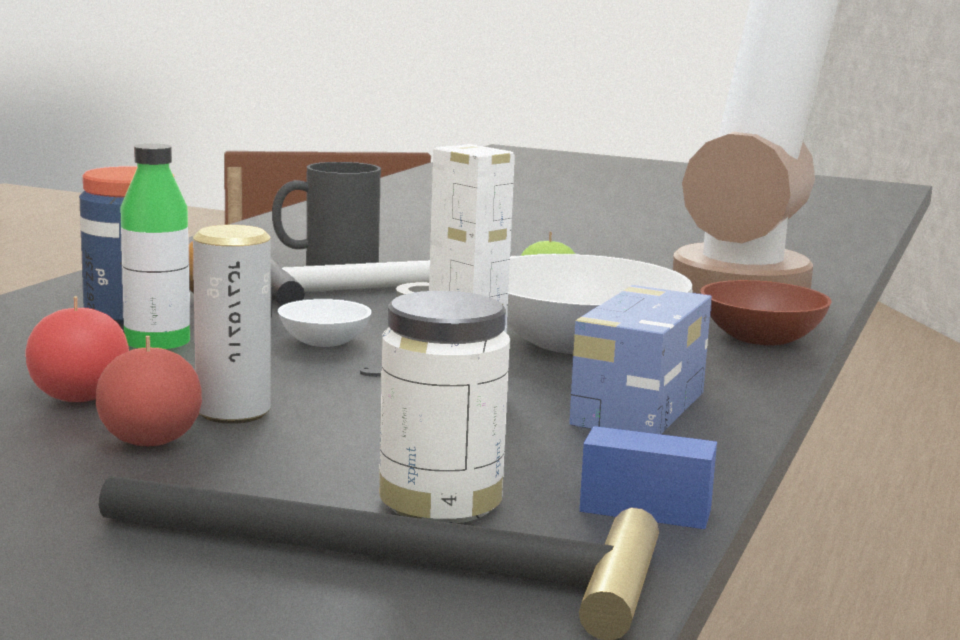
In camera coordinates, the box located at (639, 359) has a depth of 96.1 centimetres.
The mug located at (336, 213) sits 140.0 centimetres from the camera.
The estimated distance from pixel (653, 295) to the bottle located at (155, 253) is 40.4 centimetres.
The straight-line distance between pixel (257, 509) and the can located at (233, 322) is 21.0 centimetres.
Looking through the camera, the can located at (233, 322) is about 94.7 centimetres away.
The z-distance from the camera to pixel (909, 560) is 301.6 centimetres.
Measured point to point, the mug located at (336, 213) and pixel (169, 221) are 30.6 centimetres apart.
